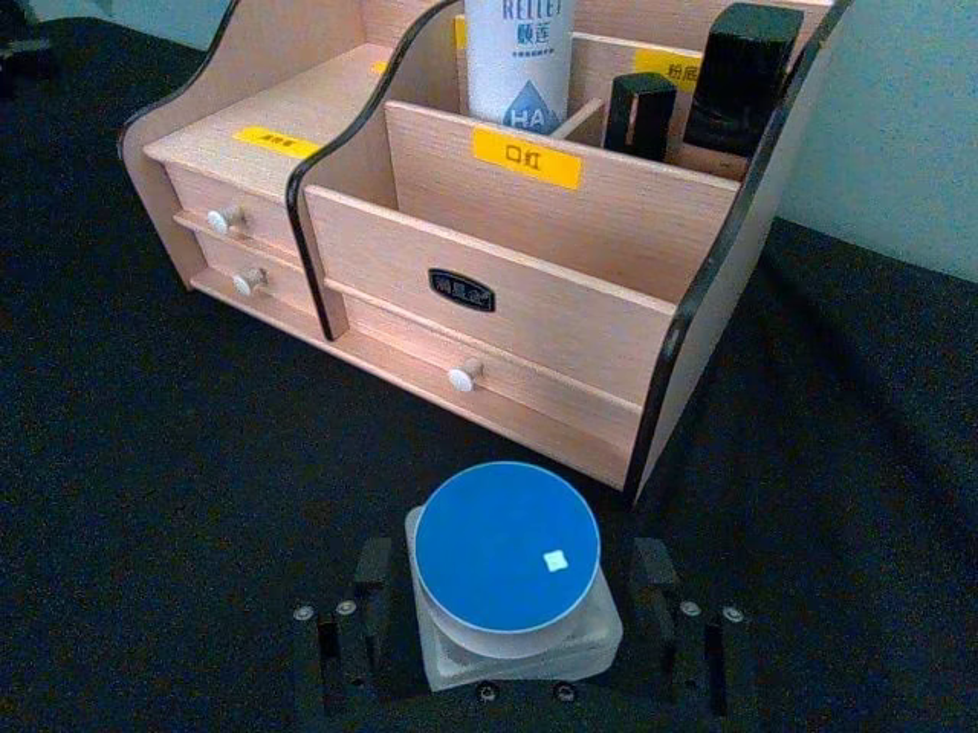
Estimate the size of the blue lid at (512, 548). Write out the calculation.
Physical size ≈ 5.0 cm
Endpoints: (416, 548), (599, 548)
Size in pixels = 599 − 416 = 183 px
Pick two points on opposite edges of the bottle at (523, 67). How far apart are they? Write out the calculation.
Physical size ≈ 4.2 cm
Endpoints: (468, 67), (569, 67)
Size in pixels = 569 − 468 = 101 px
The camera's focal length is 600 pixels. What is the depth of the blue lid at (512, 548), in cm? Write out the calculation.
Depth = focal length × physical size ÷ size in pixels = 600 × 5.0 ÷ 183 = 16.4 cm
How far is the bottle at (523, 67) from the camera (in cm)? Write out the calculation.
Depth = focal length × physical size ÷ size in pixels = 600 × 4.2 ÷ 101 = 25.0 cm
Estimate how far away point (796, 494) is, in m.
0.240
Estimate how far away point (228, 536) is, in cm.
23.8
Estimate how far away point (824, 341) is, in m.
0.297
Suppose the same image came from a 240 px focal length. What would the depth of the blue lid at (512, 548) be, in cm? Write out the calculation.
Depth = focal length × physical size ÷ size in pixels = 240 × 5.0 ÷ 183 = 6.6 cm
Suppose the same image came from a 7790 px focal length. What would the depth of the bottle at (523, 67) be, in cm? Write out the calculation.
Depth = focal length × physical size ÷ size in pixels = 7790 × 4.2 ÷ 101 = 323.9 cm
